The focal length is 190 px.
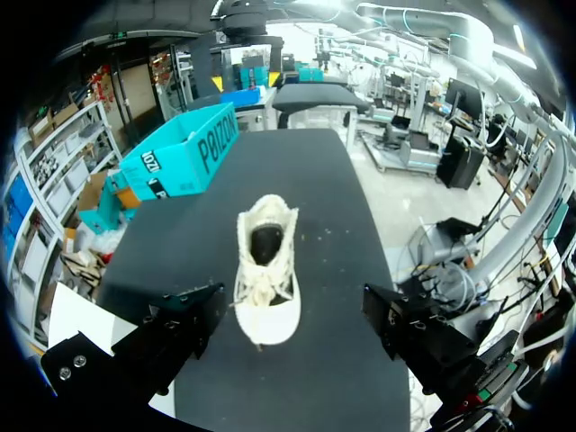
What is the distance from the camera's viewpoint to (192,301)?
73mm

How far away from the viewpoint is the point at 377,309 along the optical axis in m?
0.085

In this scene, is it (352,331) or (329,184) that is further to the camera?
(329,184)

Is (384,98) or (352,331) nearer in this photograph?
(352,331)

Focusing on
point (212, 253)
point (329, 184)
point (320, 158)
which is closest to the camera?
point (212, 253)

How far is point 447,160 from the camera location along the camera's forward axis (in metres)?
1.441

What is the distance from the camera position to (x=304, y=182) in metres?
0.486

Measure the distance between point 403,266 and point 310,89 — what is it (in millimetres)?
1811

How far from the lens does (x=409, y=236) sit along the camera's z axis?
1205mm

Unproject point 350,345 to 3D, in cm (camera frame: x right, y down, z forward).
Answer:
(8.6, 18.3, 22.9)

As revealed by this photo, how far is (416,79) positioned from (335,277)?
2.179 meters

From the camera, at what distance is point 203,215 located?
41.5cm

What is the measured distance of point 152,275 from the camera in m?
0.304

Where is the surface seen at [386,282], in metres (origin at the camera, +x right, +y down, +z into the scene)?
(0.166, 0.108, 0.296)

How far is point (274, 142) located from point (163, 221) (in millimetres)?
464

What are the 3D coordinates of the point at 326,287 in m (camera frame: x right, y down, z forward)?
(0.055, 0.109, 0.297)

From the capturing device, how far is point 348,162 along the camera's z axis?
0.557m

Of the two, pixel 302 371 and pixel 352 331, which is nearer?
pixel 302 371

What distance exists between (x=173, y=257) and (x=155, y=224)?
0.141 meters

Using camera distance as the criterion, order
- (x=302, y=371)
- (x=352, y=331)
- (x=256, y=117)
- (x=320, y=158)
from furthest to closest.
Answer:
(x=256, y=117) → (x=320, y=158) → (x=352, y=331) → (x=302, y=371)

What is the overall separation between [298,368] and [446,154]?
2.226 metres

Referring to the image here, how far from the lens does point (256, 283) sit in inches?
8.93

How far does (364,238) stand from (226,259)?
10.62 inches
